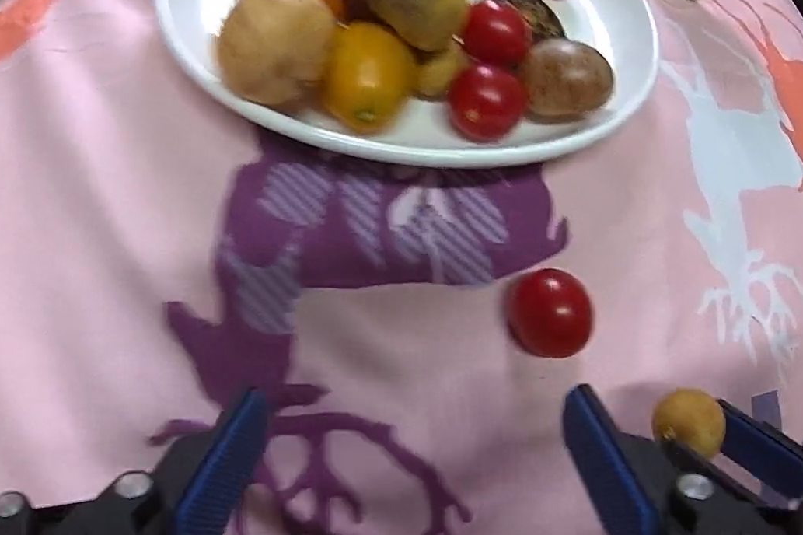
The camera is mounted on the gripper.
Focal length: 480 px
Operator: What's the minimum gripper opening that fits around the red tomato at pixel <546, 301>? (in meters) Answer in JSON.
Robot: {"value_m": 0.031}
